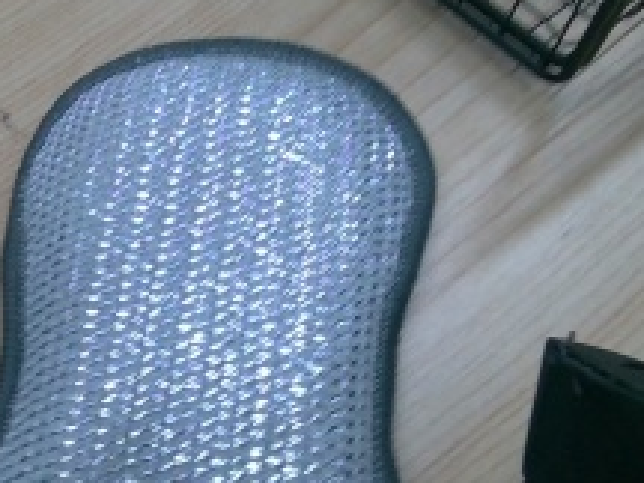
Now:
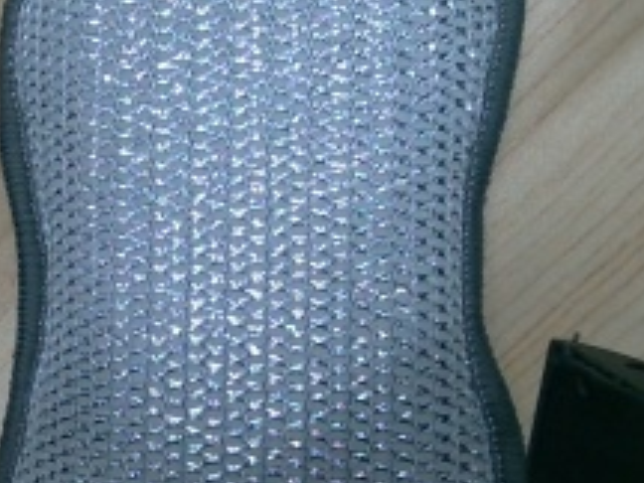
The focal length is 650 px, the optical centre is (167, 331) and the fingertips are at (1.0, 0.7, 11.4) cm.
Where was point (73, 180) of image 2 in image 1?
[54, 289]
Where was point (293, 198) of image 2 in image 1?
[230, 320]
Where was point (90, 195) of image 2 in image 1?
[66, 302]
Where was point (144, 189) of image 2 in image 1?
[109, 302]
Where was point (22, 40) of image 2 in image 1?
[33, 178]
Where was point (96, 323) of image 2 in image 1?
[54, 410]
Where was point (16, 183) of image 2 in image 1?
[10, 288]
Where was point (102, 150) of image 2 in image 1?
[81, 268]
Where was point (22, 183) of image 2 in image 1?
[15, 289]
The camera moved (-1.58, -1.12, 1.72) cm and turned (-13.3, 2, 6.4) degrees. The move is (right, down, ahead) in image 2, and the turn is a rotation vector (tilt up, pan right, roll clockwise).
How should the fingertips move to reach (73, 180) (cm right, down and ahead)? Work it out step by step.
In image 1: (54, 289)
Lens distortion: small
Corrected for the turn = (54, 289) rotated by (13.3, -2, -6.4) degrees = (12, 147)
Parallax in x = 12 - 73 = -61 px
Pixels from centre = 12 - 167 = -155 px
Depth = (focal length * move right - pixels from centre * move ahead) / parallax = (650 * (-1.58) - (-155) * 1.72) / (-61) = (-1027 - (-266.6)) / (-61) = -760.4 / (-61) = 12.5 cm
Right of the camera = (x - centre x) * depth / focal length = (73 - 167) * 12.5 / 650 = -1.8 cm
Down from the camera = (y - centre y) * depth / focal length = (180 - 331) * 12.5 / 650 = -2.9 cm
Offset = (right, down, depth) - fingertips = (-1.8, -2.9, 12.5) - (1.0, 0.7, 11.4) = (-2.8, -3.6, 1.1) cm
Is that point where the fingertips would close? no
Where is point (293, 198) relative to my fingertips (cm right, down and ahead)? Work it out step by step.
In image 1: (230, 320)
Lens distortion: small
Corrected for the turn = (230, 320) rotated by (13.3, -2, -6.4) degrees = (199, 160)
Parallax in x = 199 - 293 = -94 px
Pixels from centre = 199 - 167 = 32 px
Depth = (focal length * move right - pixels from centre * move ahead) / parallax = (650 * (-1.58) - 32 * 1.72) / (-94) = (-1027 - 55.04) / (-94) = -1082.04 / (-94) = 11.5 cm
Right of the camera = (x - centre x) * depth / focal length = (293 - 167) * 11.5 / 650 = 2.2 cm
Down from the camera = (y - centre y) * depth / focal length = (198 - 331) * 11.5 / 650 = -2.4 cm
Offset = (right, down, depth) - fingertips = (2.2, -2.4, 11.5) - (1.0, 0.7, 11.4) = (1.2, -3.1, 0.1) cm
Is that point where the fingertips would close? no
